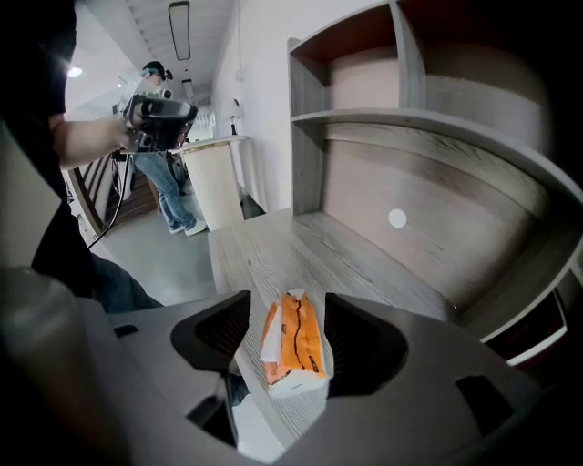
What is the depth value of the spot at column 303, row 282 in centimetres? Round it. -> roughly 31 cm
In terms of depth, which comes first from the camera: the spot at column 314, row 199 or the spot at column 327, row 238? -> the spot at column 327, row 238
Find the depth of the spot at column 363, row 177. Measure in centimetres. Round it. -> roughly 36 cm
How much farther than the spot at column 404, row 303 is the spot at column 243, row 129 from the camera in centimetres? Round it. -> roughly 90 cm
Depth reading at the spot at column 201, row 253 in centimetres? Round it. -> roughly 101 cm
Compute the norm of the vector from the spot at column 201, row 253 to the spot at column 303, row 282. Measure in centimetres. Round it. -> roughly 103 cm
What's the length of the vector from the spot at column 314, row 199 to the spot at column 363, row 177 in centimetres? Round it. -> roughly 23 cm
